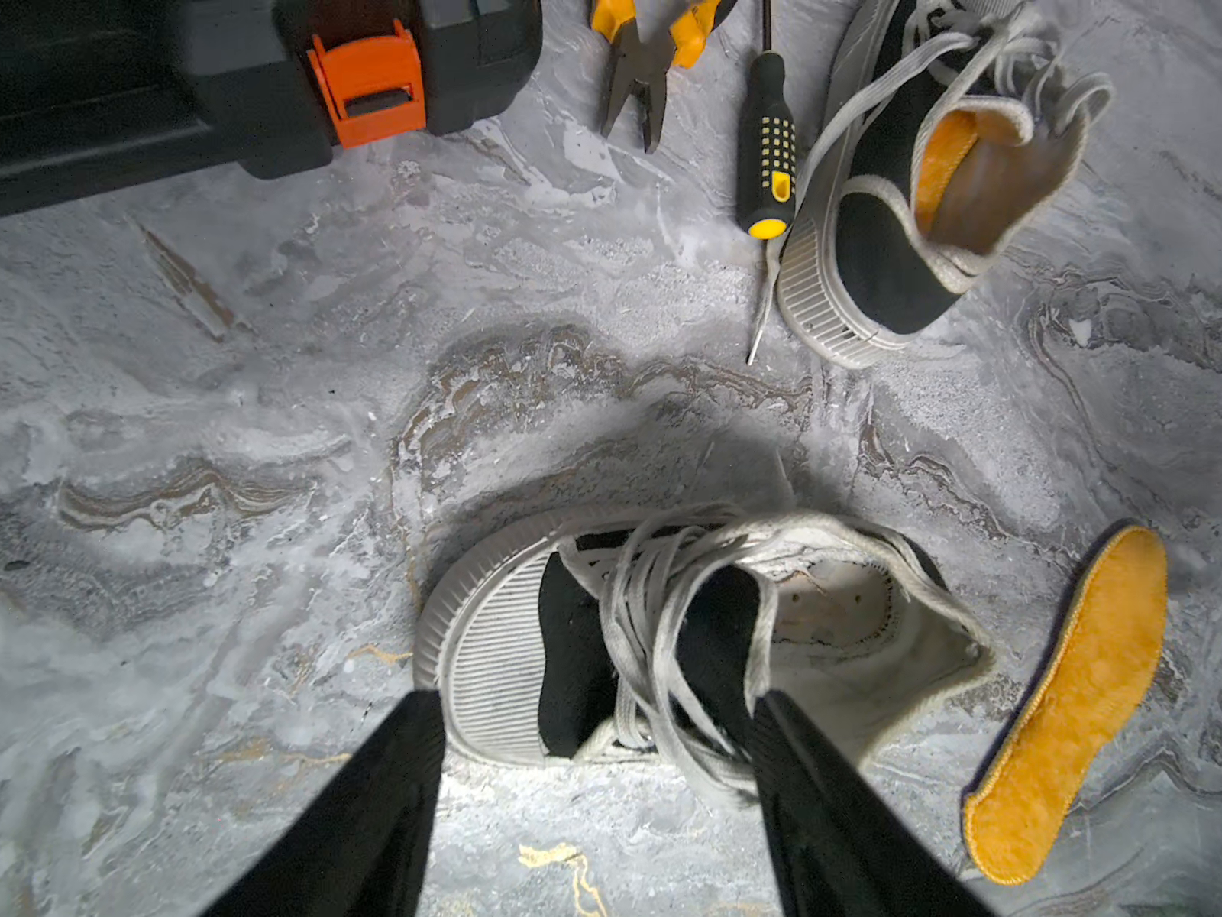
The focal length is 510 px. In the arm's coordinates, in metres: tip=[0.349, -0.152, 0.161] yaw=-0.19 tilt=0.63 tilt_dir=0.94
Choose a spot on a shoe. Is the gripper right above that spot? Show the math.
Shoe: at (609, 628)
Where the gripper would land: (518, 600)
Gap right in the picture: about 0.027 m
Gap up in the picture: about -0.005 m
Picture right, in the arm's axes = (cos(yaw), sin(yaw)) = (cos(-0.19), sin(-0.19)) = (0.982, -0.189)
Picture up, in the arm's axes = (-sin(yaw), cos(yaw)) = (0.189, 0.982)
Move = gap right * picture right + gap up * picture up = 0.027 * (0.982, -0.189) + (-0.005) * (0.189, 0.982) = (0.026, -0.010) m
New position = tip + move = (0.349, -0.152) + (0.026, -0.010) = (0.375, -0.162) m
Distance to move = sqrt(0.026^2 + (-0.010)^2) = 0.028 m
Lined up (within 0.02 m)? 0.028 >= 0.02, so no
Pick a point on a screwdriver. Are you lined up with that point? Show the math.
Screwdriver: at (767, 125)
Where the gripper would land: (518, 600)
Gap right in the picture: about 0.126 m
Gap up in the picture: about 0.212 m
Picture right, in the arm's axes = (cos(yaw), sin(yaw)) = (cos(-0.19), sin(-0.19)) = (0.982, -0.189)
Picture up, in the arm's axes = (-sin(yaw), cos(yaw)) = (0.189, 0.982)
Move = gap right * picture right + gap up * picture up = 0.126 * (0.982, -0.189) + 0.212 * (0.189, 0.982) = (0.164, 0.184) m
New position = tip + move = (0.349, -0.152) + (0.164, 0.184) = (0.513, 0.032) m
Distance to move = sqrt(0.164^2 + 0.184^2) = 0.246 m
Lined up (within 0.02 m)? 0.246 >= 0.02, so no
